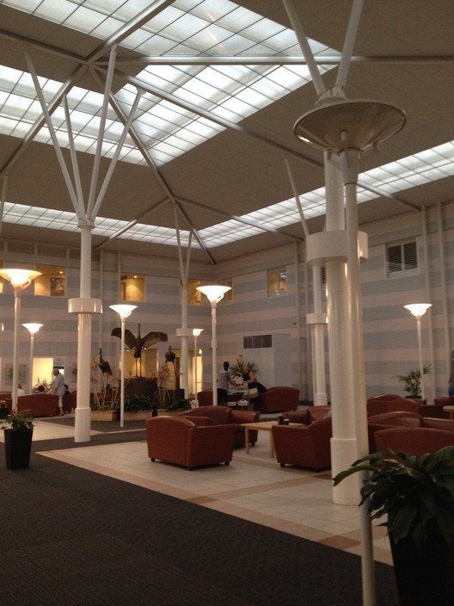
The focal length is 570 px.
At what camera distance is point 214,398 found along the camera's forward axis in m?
13.6

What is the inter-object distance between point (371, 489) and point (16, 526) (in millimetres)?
4069

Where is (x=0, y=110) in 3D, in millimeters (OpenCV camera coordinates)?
(-6271, -5319, 15750)

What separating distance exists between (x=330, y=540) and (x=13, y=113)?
1466 centimetres

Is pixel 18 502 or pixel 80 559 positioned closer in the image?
pixel 80 559

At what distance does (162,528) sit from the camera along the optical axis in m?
5.73

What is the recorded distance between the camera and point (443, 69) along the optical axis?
12.5 m

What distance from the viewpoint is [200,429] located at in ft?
29.8

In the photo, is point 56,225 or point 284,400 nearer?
point 284,400

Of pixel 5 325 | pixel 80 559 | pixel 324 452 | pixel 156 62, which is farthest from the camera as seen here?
pixel 5 325

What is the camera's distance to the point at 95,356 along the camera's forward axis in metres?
25.5

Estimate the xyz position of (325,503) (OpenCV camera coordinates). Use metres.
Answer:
(1.17, 2.38, 6.77)

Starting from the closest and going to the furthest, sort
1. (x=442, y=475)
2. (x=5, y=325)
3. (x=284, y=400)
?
1. (x=442, y=475)
2. (x=284, y=400)
3. (x=5, y=325)

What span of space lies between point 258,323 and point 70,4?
1835 cm

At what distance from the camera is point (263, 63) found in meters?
12.4

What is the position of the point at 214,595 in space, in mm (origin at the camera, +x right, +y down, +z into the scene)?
(-87, 2045, 3986)

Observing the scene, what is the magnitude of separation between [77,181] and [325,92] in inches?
319

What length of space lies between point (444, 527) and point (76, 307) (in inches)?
430

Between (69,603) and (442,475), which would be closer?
(442,475)

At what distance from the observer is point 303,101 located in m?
14.4

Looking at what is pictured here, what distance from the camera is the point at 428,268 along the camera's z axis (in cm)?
2027

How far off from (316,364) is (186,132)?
8.20m

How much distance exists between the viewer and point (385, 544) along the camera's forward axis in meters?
5.15
